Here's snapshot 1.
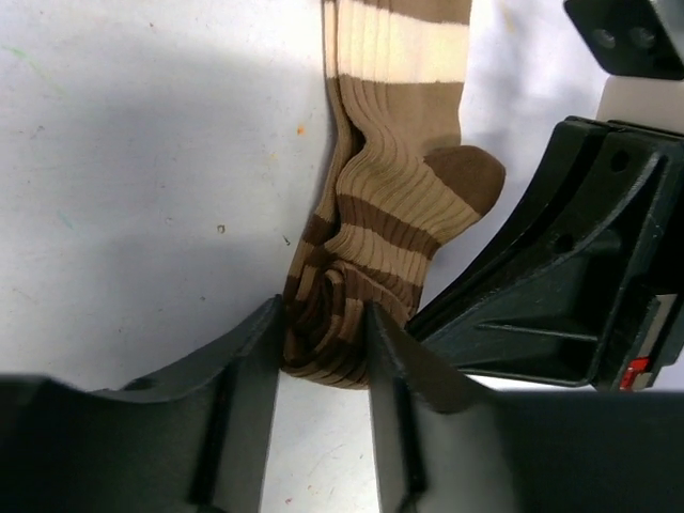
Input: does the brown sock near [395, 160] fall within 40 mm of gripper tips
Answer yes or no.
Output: No
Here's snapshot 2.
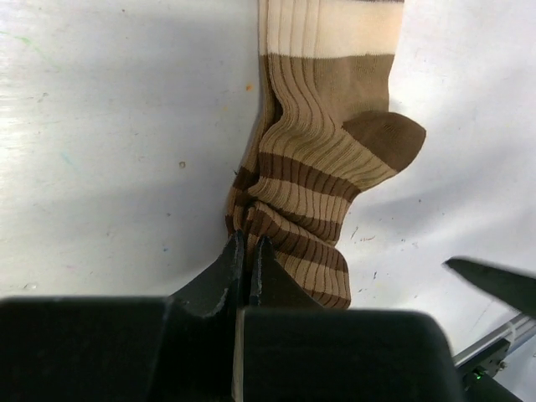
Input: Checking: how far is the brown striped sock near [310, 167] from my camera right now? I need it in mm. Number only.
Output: 158
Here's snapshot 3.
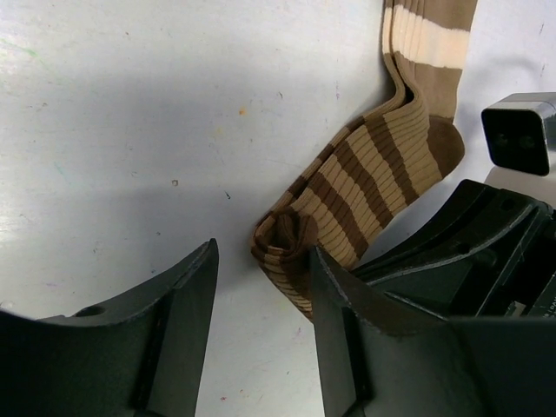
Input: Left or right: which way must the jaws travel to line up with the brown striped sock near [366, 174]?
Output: right
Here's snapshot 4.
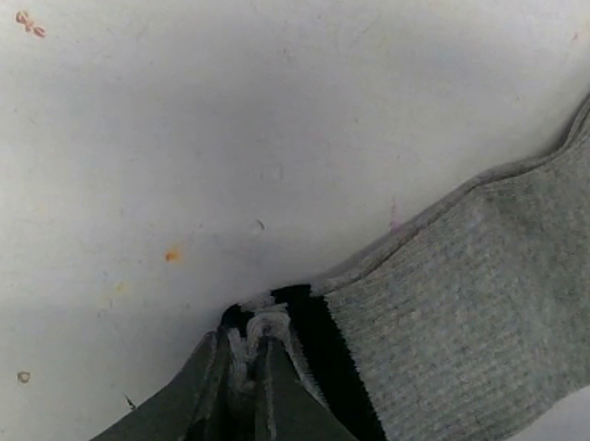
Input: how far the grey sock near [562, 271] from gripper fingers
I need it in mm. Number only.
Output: 96
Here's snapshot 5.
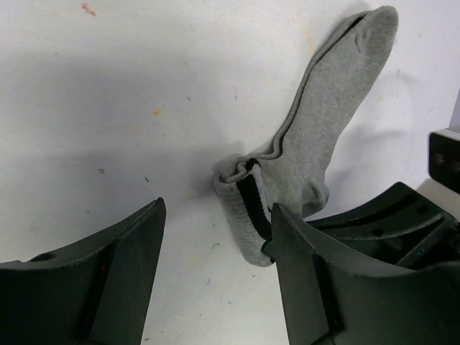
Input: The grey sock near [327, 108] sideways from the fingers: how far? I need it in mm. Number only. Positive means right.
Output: 89
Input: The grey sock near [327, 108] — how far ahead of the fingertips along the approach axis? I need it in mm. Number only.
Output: 117
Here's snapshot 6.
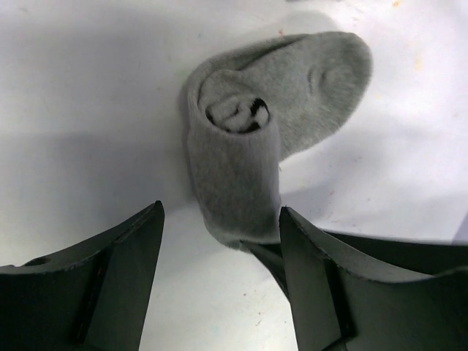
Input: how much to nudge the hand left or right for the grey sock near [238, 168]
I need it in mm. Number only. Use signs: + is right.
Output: 8
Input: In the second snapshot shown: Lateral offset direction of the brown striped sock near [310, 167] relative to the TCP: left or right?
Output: right
